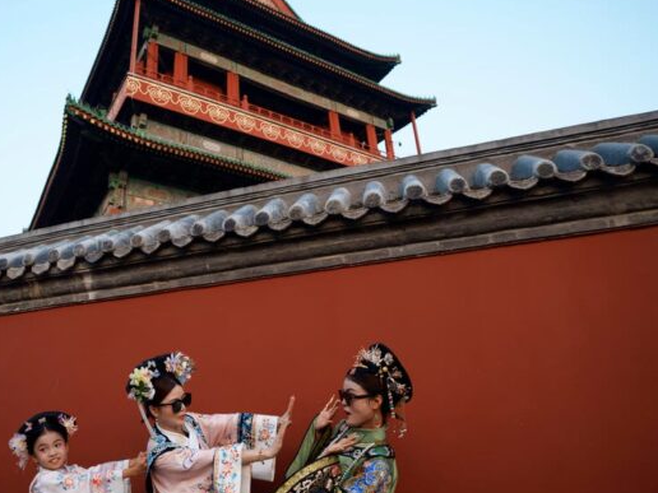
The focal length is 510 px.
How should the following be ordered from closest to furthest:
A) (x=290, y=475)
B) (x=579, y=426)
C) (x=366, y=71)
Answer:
(x=290, y=475) < (x=579, y=426) < (x=366, y=71)

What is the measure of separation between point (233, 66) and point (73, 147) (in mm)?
6258

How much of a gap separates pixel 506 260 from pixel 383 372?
1432 mm

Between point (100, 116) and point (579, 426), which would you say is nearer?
point (579, 426)

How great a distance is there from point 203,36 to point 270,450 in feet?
45.6

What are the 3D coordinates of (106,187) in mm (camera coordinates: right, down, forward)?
(-4996, -1325, 10839)

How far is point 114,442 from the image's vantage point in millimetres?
3645

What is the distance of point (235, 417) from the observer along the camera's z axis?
3030mm

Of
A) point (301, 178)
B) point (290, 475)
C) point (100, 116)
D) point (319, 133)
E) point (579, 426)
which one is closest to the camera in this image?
point (290, 475)

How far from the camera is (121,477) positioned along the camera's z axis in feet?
8.91

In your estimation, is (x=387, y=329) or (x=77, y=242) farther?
(x=77, y=242)

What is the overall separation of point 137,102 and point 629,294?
10968 mm

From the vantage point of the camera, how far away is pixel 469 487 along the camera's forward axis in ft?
10.7

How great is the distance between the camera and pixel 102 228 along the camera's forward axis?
16.8 ft

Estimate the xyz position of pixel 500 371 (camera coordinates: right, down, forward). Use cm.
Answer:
(106, 78, 341)

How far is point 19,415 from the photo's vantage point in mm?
3887

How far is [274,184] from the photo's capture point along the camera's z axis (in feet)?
15.6

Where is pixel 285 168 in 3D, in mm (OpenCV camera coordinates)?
(-1277, -2206, 14287)

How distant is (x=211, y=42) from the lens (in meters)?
14.3

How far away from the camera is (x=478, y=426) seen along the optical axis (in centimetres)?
333

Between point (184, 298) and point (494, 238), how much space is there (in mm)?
2304

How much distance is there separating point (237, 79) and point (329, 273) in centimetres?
1237
